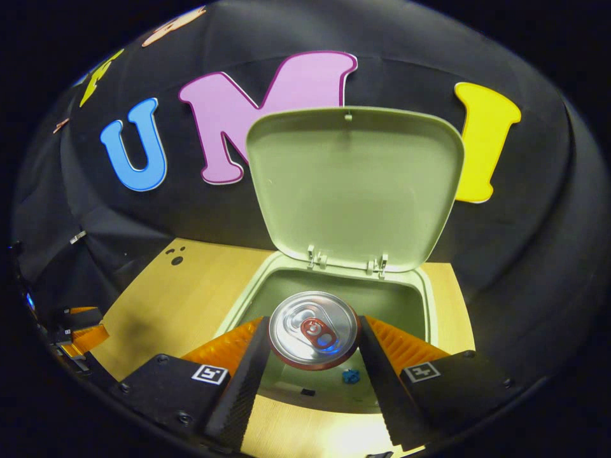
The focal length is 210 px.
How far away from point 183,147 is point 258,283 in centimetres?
39.4

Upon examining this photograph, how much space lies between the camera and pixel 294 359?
4.16 inches

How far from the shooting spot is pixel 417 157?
5.42 inches

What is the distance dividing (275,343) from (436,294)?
1.727ft

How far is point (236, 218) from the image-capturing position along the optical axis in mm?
546

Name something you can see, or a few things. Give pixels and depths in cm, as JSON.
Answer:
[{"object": "garbage bin", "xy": [428, 299], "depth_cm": 17.5}, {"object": "pop can", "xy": [312, 329], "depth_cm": 12.0}]

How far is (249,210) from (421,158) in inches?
17.22

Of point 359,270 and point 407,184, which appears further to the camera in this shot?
point 359,270

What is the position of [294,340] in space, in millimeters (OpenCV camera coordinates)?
(-8, 82, 116)

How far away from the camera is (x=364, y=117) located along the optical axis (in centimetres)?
13.0

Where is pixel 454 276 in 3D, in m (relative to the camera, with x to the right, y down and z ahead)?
(0.460, 0.164, 0.498)

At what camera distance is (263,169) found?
7.49 inches

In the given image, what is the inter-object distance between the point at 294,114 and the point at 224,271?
0.60m

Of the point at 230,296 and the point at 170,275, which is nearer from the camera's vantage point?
the point at 230,296

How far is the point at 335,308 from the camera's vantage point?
13.0 cm

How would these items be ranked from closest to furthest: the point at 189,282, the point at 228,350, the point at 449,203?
the point at 228,350, the point at 449,203, the point at 189,282

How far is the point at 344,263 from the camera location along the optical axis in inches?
9.51

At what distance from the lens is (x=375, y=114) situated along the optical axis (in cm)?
12.4
